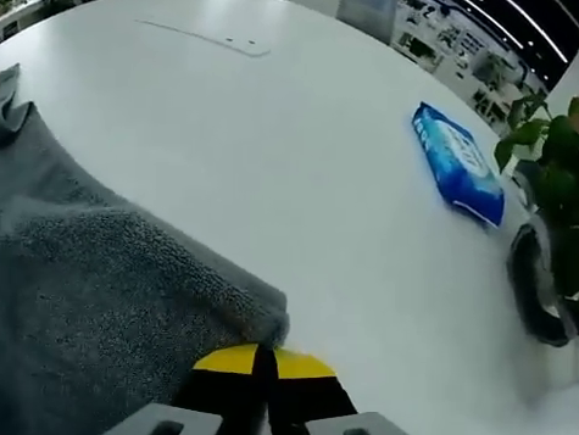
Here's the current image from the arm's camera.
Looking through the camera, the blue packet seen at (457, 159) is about 24.2 centimeters away.
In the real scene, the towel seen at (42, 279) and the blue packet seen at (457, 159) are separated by 37.2 centimeters, point to point.
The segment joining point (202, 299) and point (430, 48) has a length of 277.8 centimeters.
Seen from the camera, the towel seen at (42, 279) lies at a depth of 8.7 centimeters.
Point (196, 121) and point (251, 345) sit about 17.2 centimeters from each other.
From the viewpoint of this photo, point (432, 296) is 17.1 centimeters away.
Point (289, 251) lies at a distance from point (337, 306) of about 4.4 centimeters.
